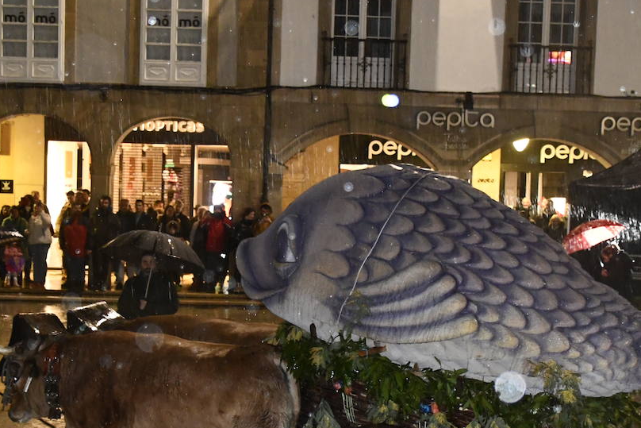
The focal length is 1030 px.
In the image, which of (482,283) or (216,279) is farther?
(216,279)

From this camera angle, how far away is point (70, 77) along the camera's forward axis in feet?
74.3

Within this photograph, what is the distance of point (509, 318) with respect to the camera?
5113 mm

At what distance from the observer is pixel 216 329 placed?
726cm

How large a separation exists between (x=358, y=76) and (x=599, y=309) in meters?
17.7

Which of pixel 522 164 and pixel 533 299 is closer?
pixel 533 299

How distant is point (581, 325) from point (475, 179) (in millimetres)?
19744

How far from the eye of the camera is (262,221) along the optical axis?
19.9 m

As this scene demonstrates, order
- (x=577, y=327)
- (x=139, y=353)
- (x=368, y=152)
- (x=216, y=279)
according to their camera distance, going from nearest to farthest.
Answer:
(x=577, y=327) < (x=139, y=353) < (x=216, y=279) < (x=368, y=152)

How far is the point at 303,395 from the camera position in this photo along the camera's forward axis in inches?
227

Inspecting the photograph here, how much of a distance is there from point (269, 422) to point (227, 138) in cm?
1713

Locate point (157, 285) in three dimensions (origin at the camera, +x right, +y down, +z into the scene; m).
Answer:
(-1.56, 0.68, 9.85)

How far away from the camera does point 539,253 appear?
5437mm

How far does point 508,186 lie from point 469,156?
8.92 ft

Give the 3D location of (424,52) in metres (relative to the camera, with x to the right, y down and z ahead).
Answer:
(2.24, -3.47, 22.38)

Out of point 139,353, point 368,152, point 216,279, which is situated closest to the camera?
point 139,353

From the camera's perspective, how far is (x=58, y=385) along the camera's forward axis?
6281mm

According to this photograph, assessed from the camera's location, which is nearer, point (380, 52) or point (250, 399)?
point (250, 399)

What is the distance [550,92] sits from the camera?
22588 mm

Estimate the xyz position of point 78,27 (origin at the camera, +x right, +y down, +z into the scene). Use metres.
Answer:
(-5.25, -4.05, 22.58)

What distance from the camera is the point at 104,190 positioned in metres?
22.5

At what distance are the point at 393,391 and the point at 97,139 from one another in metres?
18.4

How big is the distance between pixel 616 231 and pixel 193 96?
1110 cm
